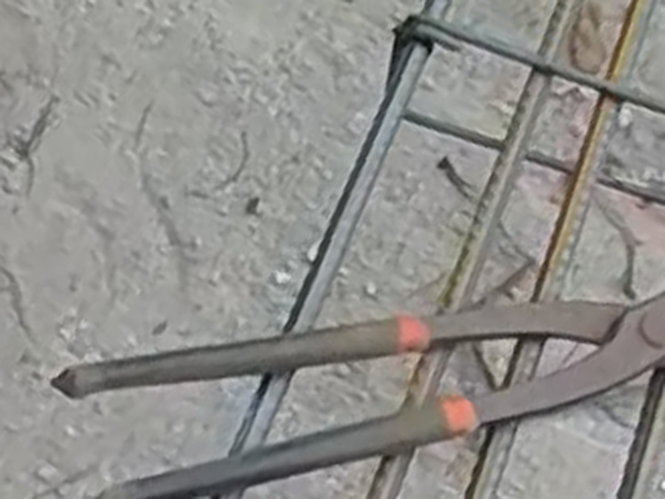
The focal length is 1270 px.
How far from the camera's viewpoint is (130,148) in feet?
2.186

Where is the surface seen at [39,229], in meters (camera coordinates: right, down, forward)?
(-0.147, -0.010, 0.633)

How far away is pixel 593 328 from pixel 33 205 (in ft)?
1.012

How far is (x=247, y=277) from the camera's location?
2.089ft

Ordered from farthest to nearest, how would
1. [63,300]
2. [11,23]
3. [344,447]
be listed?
[11,23] → [63,300] → [344,447]

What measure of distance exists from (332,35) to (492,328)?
32.2 cm

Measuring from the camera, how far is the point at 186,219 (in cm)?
64.7

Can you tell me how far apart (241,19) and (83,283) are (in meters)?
0.187

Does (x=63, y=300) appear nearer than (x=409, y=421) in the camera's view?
No

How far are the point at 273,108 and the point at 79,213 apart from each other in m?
0.122

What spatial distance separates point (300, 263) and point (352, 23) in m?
0.175

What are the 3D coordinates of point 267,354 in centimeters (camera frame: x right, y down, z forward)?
(-2.2, 3.6, 43.3)

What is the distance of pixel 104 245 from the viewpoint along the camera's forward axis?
0.633 meters

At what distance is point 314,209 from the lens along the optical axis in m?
0.660

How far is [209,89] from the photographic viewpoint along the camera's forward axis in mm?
686

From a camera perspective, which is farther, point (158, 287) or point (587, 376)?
point (158, 287)

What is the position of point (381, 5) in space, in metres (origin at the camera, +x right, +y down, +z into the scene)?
(0.028, -0.144, 0.754)

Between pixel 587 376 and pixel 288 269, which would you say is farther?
pixel 288 269

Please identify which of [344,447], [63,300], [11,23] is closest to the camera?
[344,447]

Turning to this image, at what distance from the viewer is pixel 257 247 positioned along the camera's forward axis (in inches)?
25.45

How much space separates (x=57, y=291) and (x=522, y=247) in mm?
240

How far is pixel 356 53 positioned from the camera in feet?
2.361

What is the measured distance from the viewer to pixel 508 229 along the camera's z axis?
67.2 centimetres
